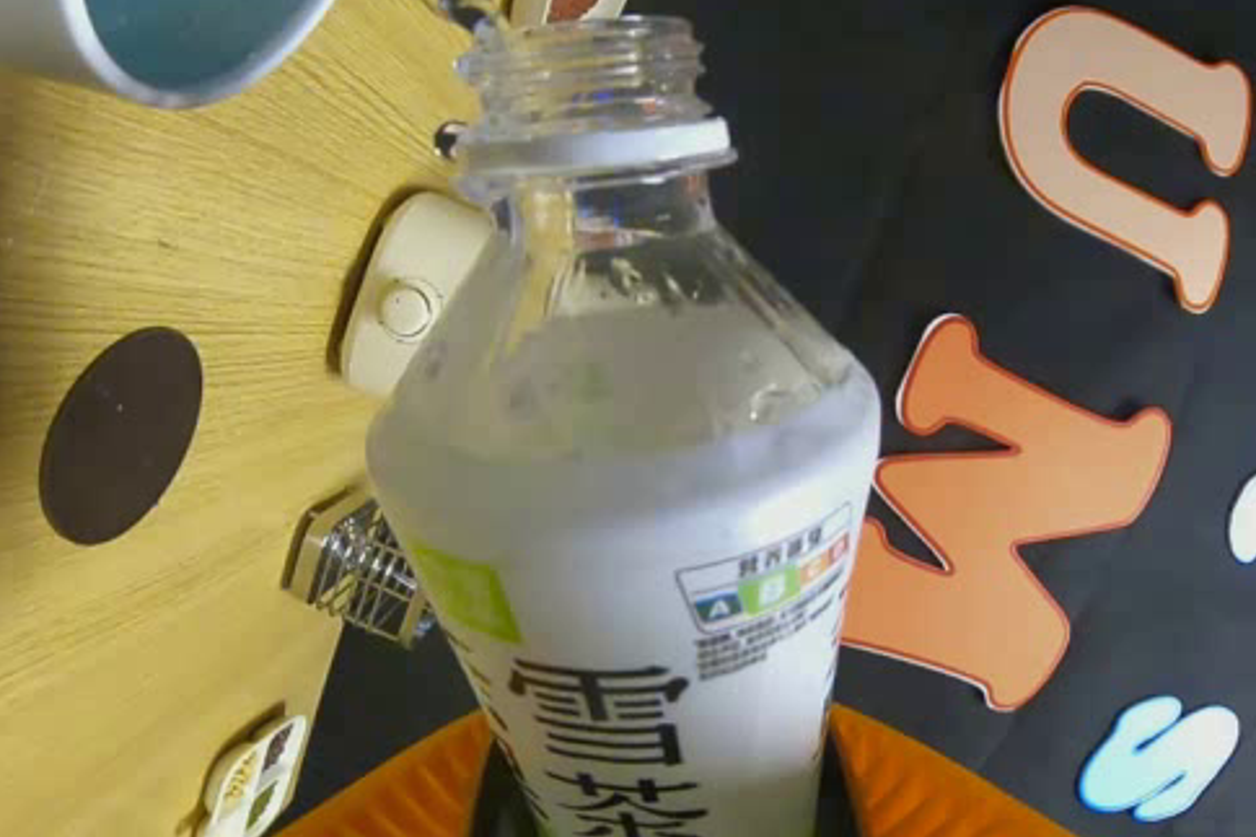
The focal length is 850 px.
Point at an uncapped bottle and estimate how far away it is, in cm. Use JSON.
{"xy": [635, 529], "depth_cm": 7.7}
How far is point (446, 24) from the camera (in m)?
0.468
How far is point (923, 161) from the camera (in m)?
0.734
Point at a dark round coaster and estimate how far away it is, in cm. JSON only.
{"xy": [123, 434], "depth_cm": 31.5}
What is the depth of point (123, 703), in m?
0.362
